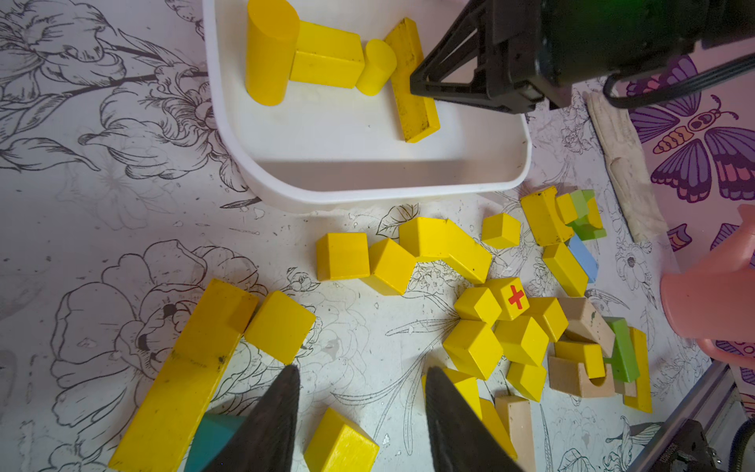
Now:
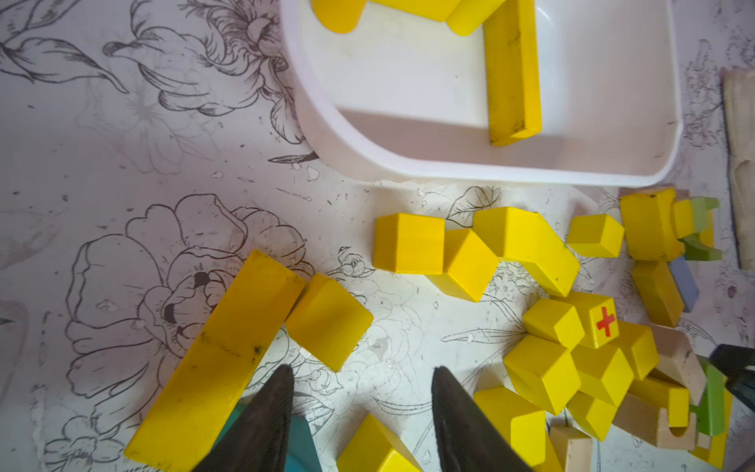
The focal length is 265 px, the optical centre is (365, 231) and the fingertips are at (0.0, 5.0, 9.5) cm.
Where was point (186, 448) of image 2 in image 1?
[164, 453]
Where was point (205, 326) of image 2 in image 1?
[174, 347]
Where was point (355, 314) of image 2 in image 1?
[300, 318]
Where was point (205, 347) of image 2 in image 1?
[176, 362]
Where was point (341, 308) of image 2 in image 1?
[289, 315]
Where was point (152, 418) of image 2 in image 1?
[132, 430]
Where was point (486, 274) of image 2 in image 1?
[407, 271]
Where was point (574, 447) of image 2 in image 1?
[514, 410]
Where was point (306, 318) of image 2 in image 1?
[261, 328]
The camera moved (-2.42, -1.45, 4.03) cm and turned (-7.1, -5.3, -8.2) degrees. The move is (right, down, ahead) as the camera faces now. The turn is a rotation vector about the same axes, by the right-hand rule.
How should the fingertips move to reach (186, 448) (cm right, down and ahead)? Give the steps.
Same point in image 1: (164, 453)
Lens distortion: small
Corrected for the turn = (164, 453) rotated by (7.1, 5.3, 8.2) degrees = (191, 367)
Shift in y = 367 - 448 = -81 px
Pixels from centre = 367 - 231 = 136 px
Depth = (focal length * move down - pixels from centre * move ahead) / shift = (265 * (-1.45) - 136 * 4.03) / (-81) = (-384.25 - 548.08) / (-81) = -932.33 / (-81) = 11.5 cm
Right of the camera ~ -7.7 cm
Down from the camera ~ 8.9 cm
Offset = (right, down, depth) - fingertips = (-7.7, 8.9, 11.5) - (0.0, 5.0, 9.5) = (-7.7, 3.9, 2.0) cm
Between the fingers? no
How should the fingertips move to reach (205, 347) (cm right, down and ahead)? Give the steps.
Same point in image 1: (176, 362)
Lens distortion: small
Corrected for the turn = (176, 362) rotated by (7.1, 5.3, 8.2) degrees = (205, 294)
Shift in y = 294 - 347 = -53 px
Pixels from centre = 294 - 231 = 63 px
Depth = (focal length * move down - pixels from centre * move ahead) / shift = (265 * (-1.45) - 63 * 4.03) / (-53) = (-384.25 - 253.89) / (-53) = -638.14 / (-53) = 12.0 cm
Right of the camera ~ -7.2 cm
Down from the camera ~ 4.9 cm
Offset = (right, down, depth) - fingertips = (-7.2, 4.9, 12.0) - (0.0, 5.0, 9.5) = (-7.2, -0.1, 2.5) cm
Between the fingers? no
